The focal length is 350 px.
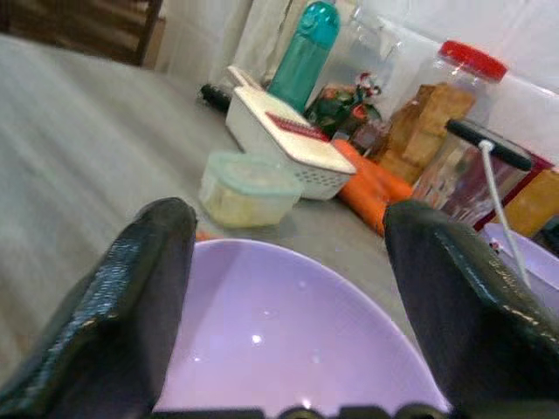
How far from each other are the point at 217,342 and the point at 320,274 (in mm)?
63

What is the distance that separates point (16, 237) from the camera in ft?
0.652

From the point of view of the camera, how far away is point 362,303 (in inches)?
7.32

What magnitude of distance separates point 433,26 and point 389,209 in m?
0.686

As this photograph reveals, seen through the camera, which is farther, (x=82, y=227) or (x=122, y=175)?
(x=122, y=175)

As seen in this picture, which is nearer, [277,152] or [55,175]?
[55,175]

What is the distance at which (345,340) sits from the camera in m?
0.186

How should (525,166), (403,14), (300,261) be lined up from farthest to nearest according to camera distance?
(403,14)
(525,166)
(300,261)

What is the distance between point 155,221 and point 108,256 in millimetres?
14

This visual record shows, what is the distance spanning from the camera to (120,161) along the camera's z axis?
12.23 inches

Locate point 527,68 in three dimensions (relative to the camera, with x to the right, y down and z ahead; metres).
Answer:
(0.391, -0.214, 0.555)

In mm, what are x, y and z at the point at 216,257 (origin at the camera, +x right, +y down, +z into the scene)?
(-30, 25, 169)

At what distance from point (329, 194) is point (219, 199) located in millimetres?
159

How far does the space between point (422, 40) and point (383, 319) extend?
63.9cm

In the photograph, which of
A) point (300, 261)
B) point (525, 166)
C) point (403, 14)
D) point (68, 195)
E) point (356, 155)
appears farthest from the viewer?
point (403, 14)

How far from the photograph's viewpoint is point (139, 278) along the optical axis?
0.201 feet

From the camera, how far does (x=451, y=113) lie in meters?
0.533

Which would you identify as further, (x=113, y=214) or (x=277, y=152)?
(x=277, y=152)

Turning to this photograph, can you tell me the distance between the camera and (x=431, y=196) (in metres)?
0.410

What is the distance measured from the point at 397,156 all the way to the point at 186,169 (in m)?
0.347

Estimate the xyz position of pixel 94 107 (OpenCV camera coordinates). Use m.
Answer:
(-0.197, -0.104, 0.379)

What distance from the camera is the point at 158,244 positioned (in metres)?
0.070

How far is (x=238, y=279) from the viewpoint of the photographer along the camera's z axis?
0.183 m
